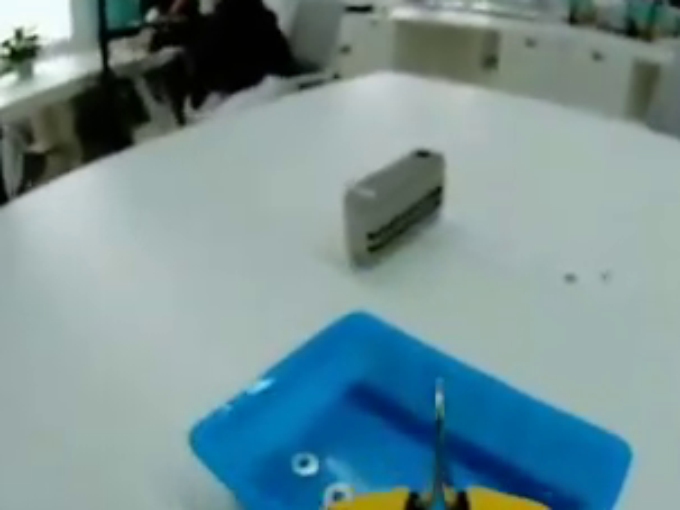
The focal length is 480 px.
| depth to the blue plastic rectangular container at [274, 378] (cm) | 23.6 |
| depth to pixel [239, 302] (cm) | 37.1 |
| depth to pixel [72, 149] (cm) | 255.2 |
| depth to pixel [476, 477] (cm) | 22.2 |
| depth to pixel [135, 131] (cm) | 212.4 |
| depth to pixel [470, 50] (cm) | 318.9 |
